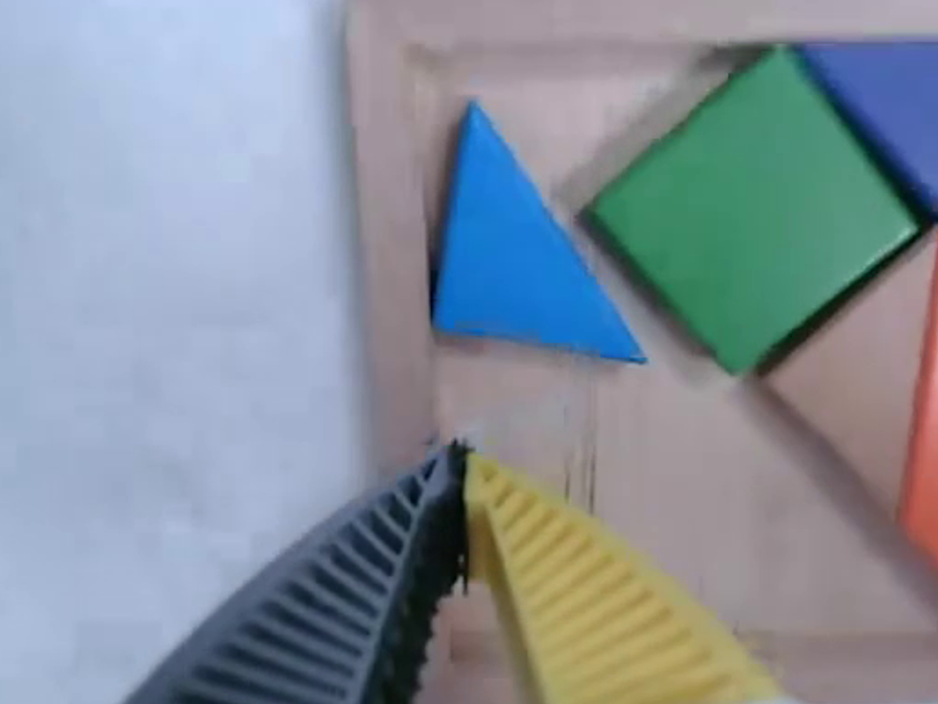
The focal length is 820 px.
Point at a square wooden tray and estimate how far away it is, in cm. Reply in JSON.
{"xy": [384, 219], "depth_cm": 12.7}
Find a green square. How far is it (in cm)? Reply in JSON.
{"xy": [752, 203], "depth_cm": 12.1}
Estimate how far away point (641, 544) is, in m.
0.145
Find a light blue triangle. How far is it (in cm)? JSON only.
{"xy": [510, 258], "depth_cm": 12.5}
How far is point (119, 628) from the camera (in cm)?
15.1
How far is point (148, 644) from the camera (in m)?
0.152
